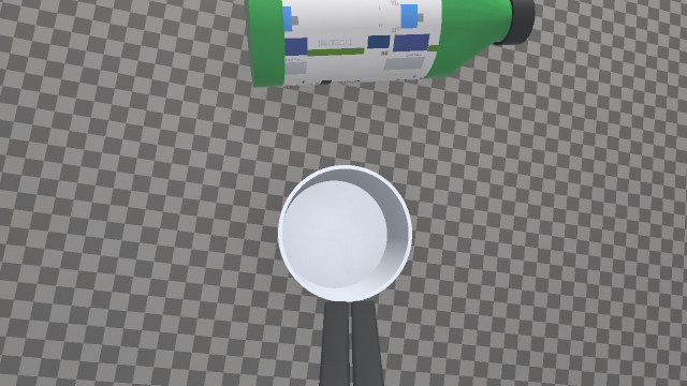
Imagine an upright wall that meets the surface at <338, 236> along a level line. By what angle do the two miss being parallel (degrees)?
90 deg
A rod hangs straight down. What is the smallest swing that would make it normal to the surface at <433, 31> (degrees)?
35 deg
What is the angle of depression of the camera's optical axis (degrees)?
77 deg
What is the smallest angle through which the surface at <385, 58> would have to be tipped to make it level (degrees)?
59 deg
